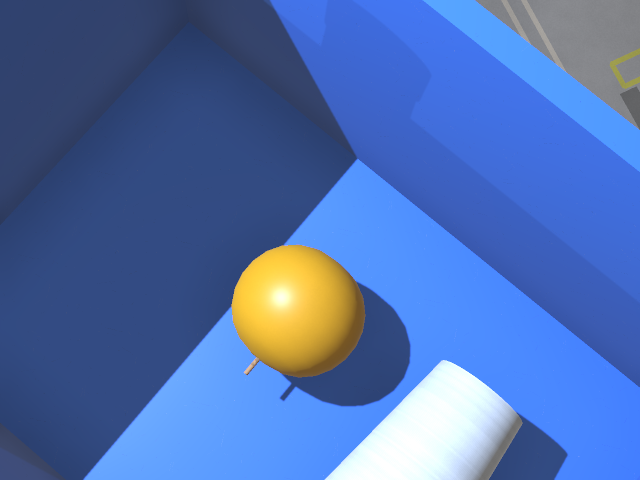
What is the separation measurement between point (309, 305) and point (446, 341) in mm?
105

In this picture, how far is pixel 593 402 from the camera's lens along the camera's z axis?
559mm

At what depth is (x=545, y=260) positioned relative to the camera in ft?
1.64

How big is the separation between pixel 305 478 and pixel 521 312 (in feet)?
0.49

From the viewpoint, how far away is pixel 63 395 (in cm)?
54.2

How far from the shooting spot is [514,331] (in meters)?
0.56

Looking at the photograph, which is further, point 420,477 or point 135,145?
point 135,145

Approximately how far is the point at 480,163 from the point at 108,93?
0.22m

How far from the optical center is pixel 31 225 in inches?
22.00

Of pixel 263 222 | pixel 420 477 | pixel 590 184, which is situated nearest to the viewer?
pixel 590 184

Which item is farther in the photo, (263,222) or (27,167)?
(263,222)

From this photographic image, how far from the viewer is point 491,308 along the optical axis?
566 mm

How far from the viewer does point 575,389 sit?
560 millimetres

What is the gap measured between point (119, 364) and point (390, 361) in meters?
0.15

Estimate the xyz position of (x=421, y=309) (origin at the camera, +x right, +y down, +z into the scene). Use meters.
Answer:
(0.056, 0.038, 0.563)

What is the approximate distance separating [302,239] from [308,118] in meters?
0.07

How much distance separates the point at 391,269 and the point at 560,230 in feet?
0.44

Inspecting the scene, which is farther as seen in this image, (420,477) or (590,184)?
(420,477)

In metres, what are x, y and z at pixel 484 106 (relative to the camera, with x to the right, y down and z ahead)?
(0.065, -0.053, 0.402)

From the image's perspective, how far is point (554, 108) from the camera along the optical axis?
363 millimetres

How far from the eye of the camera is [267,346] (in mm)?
498

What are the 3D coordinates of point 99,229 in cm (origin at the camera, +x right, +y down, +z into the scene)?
(-12.1, -0.6, 56.1)

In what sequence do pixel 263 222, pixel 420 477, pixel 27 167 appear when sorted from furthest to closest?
pixel 263 222 > pixel 27 167 > pixel 420 477
